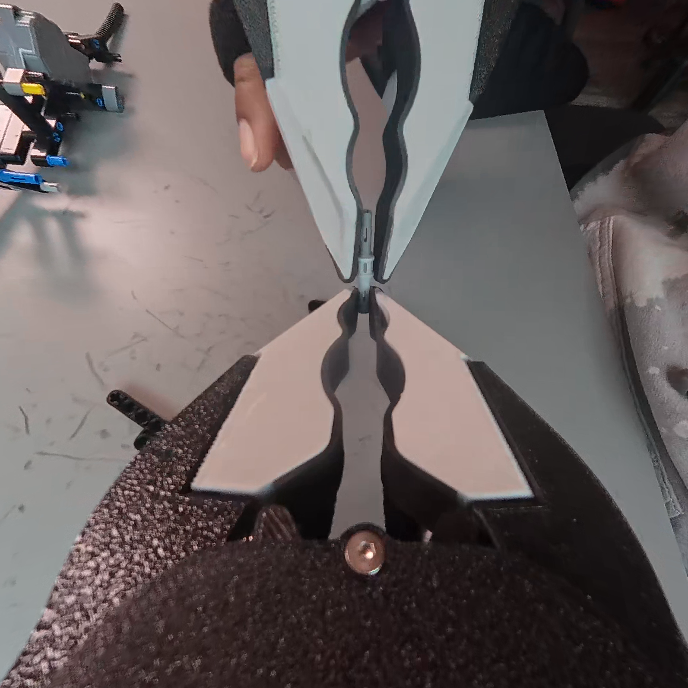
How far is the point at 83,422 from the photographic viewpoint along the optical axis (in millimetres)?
170

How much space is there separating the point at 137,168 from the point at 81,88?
5.9 centimetres

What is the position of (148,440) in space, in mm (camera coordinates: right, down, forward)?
(-86, 42, 162)

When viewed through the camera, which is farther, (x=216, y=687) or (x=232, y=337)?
(x=232, y=337)

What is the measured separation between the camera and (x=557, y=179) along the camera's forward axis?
23.7 cm

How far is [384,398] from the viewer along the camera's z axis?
0.586 feet

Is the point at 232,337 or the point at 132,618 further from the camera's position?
the point at 232,337

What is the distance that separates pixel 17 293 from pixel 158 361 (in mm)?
86

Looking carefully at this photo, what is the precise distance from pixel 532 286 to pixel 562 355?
0.045 metres

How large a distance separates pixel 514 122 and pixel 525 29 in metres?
0.089

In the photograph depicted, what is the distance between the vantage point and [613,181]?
0.254 metres

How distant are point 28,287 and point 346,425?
18.3cm

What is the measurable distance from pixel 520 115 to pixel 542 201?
0.290 ft

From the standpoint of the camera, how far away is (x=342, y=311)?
0.388 ft

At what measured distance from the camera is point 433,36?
97 millimetres

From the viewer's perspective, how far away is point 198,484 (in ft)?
0.223

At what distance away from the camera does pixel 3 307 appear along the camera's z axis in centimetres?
18.8

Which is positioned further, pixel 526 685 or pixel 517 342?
pixel 517 342

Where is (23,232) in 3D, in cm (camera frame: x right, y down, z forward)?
(-17.9, -6.4, 20.5)

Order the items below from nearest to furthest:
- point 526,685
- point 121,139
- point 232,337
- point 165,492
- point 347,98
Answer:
point 526,685 → point 165,492 → point 347,98 → point 232,337 → point 121,139

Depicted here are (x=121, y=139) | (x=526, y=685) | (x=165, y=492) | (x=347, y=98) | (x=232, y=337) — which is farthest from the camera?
(x=121, y=139)

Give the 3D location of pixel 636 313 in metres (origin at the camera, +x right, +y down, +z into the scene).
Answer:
(0.154, -0.016, 0.173)

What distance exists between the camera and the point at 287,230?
21.3 centimetres
